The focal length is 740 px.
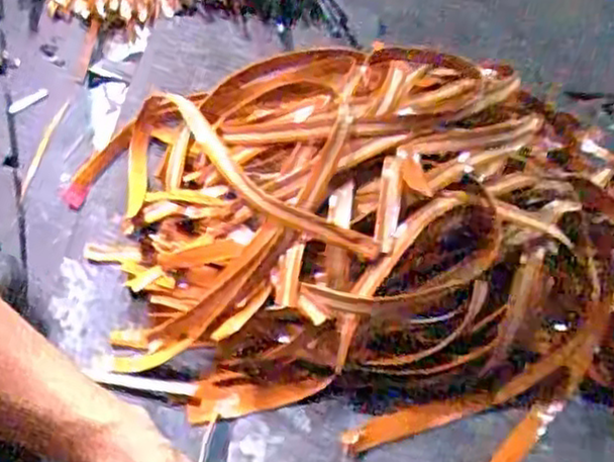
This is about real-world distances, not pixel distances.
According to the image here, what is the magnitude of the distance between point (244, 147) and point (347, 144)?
0.289 feet

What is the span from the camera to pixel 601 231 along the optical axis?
0.68 m

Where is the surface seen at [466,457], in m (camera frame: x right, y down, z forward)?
(0.110, 0.159, 0.572)

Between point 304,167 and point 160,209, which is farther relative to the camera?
point 160,209

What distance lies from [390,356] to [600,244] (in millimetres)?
223

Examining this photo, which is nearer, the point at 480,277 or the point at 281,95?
the point at 480,277

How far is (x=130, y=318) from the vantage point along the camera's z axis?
23.00 inches

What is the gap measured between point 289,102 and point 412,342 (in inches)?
8.74

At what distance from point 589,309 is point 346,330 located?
0.687 feet

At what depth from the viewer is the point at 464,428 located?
580 mm

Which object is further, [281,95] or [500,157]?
[281,95]

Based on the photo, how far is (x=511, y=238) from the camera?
579 mm

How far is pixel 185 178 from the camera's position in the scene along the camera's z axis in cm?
65.7

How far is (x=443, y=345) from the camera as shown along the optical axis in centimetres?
57.9

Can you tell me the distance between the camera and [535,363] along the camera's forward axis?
0.60m

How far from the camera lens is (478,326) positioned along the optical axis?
0.58 metres

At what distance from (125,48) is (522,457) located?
0.58 m

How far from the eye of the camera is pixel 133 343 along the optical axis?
1.894 feet

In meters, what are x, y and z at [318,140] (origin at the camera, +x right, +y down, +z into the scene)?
(0.008, -0.072, 0.575)

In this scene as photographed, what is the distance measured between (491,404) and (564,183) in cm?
19.8

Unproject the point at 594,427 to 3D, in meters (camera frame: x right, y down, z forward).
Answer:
(0.212, 0.144, 0.611)
